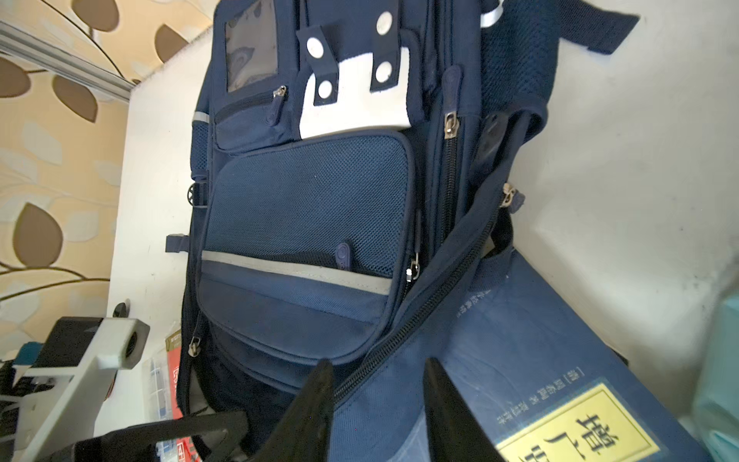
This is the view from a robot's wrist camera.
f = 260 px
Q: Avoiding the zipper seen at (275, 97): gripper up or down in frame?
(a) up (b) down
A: (b) down
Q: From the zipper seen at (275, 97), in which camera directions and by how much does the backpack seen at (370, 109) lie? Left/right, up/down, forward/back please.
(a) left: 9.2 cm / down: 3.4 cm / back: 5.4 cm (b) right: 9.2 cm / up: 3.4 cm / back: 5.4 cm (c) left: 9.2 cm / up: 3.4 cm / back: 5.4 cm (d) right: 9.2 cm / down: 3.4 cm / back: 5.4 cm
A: (d) right: 9.2 cm / down: 3.4 cm / back: 5.4 cm
